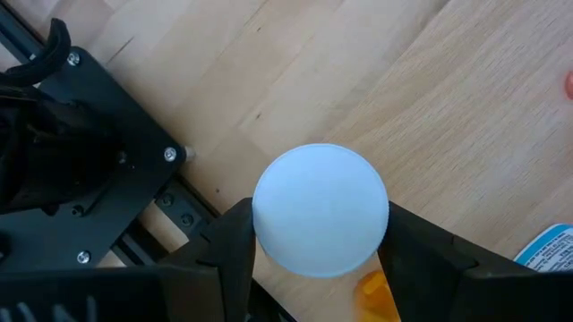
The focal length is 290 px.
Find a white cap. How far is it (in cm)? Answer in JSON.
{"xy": [320, 197], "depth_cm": 9.4}
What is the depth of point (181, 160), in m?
0.205
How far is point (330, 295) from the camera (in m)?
0.169
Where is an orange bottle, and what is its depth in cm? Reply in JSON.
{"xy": [380, 304], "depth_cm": 15.8}
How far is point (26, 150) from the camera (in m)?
0.153
